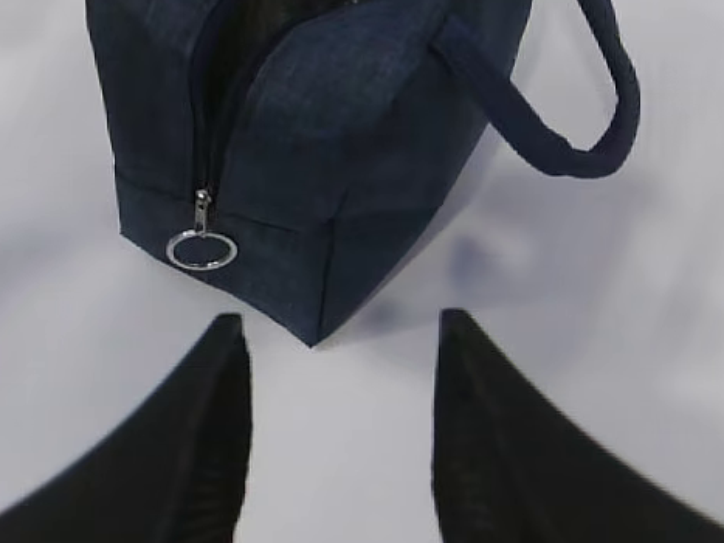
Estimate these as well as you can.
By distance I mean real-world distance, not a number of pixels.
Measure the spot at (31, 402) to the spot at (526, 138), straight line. Approximately 25.6 cm.
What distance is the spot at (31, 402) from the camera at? Approximately 36.3 cm.
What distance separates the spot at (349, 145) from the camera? Approximately 26.1 cm.
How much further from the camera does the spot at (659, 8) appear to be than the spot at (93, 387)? Approximately 14.4 cm.
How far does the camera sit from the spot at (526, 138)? Approximately 27.7 cm.
